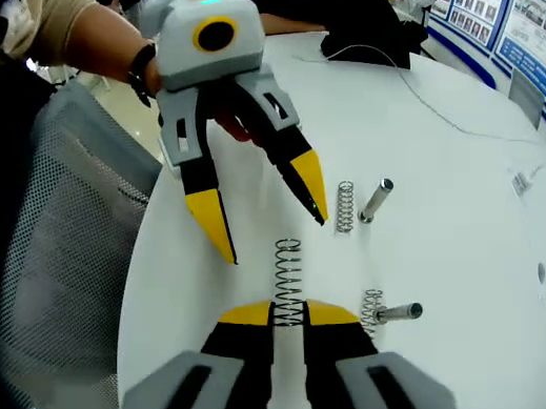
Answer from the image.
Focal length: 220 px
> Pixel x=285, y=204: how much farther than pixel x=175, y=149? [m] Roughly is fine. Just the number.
0.09
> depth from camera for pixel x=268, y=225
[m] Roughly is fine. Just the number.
0.21
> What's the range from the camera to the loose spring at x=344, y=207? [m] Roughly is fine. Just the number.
0.21
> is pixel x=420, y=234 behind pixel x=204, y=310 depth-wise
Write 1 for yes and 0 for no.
1
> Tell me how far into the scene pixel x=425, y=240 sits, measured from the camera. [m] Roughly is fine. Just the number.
0.19
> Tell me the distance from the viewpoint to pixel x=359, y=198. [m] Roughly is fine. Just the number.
0.22
